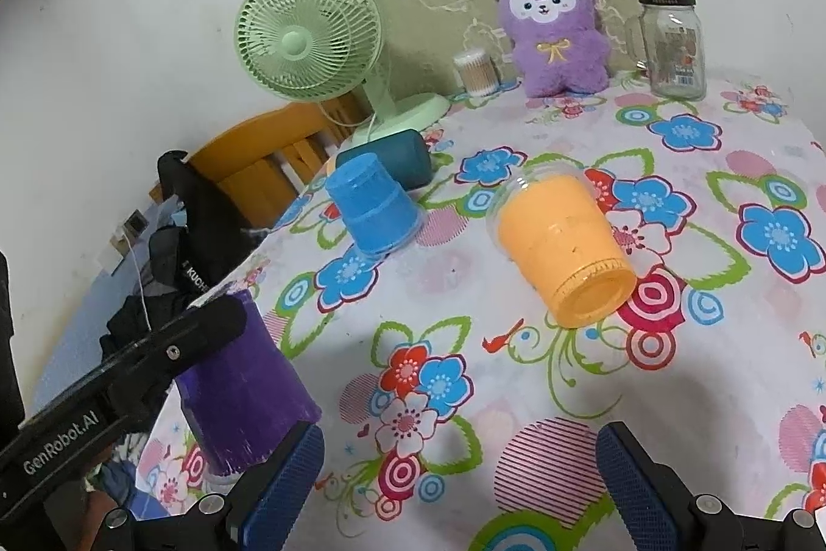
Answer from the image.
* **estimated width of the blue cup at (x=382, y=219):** 5.8 cm.
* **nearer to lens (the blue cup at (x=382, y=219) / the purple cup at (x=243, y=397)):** The purple cup.
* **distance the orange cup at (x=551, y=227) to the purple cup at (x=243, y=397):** 17.4 cm.
